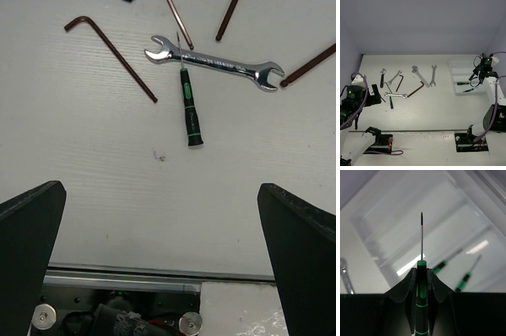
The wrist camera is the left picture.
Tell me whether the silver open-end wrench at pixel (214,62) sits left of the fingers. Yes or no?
No.
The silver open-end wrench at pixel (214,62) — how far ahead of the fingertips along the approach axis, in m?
0.276 metres.
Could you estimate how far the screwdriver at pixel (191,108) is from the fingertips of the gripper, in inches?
10.6 inches.
